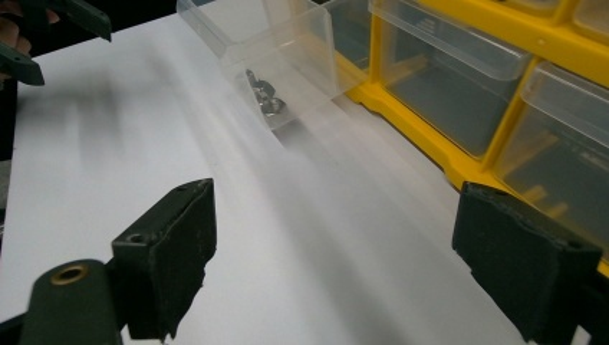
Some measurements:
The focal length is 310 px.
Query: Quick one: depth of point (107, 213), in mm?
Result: Around 257 millimeters.
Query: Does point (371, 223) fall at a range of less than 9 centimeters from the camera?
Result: No.
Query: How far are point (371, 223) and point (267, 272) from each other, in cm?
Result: Around 7.7 centimeters.
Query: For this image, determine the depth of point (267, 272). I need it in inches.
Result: Around 8.0 inches.
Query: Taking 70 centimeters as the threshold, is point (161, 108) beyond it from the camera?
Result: No.
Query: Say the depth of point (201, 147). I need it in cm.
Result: Around 29.1 centimeters.
